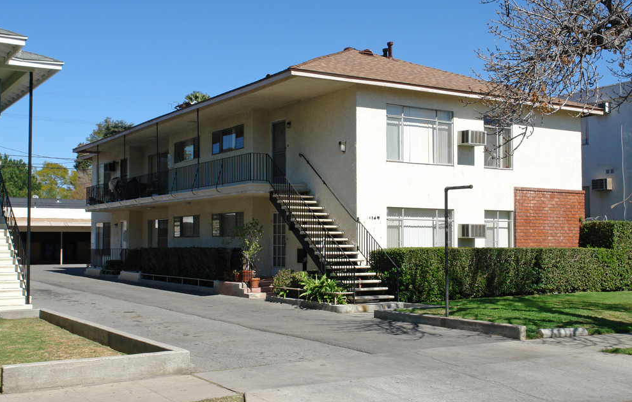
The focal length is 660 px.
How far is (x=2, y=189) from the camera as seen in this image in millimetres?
16126

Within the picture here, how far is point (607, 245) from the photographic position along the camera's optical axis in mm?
21294

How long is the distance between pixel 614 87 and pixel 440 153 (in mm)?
10019

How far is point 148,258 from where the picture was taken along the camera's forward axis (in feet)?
88.7

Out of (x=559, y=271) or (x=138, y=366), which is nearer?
(x=138, y=366)

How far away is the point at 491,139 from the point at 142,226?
1814 centimetres

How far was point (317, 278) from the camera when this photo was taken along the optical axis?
57.7 feet

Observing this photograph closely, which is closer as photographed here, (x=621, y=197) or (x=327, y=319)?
(x=327, y=319)

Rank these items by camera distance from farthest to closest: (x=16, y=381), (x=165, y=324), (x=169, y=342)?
(x=165, y=324), (x=169, y=342), (x=16, y=381)

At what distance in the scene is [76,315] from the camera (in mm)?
15200

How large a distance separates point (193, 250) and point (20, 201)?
3201 cm

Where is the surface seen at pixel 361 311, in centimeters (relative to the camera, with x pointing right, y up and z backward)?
(109, -265, -1587)

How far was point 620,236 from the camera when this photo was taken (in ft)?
69.1

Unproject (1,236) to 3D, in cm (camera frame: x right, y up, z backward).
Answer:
(-766, -87, -1613)

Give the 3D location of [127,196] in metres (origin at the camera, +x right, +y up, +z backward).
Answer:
(-8.31, 0.20, -29.16)

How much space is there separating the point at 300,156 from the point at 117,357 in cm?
1386

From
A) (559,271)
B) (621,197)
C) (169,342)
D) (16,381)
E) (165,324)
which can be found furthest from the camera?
(621,197)

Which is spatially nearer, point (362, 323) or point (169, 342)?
point (169, 342)

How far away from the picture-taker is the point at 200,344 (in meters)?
11.0

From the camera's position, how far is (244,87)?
20.0m

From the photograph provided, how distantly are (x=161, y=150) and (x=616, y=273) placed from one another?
1966cm

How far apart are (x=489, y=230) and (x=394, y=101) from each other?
5.37 m

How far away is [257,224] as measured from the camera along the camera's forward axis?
21.1 metres
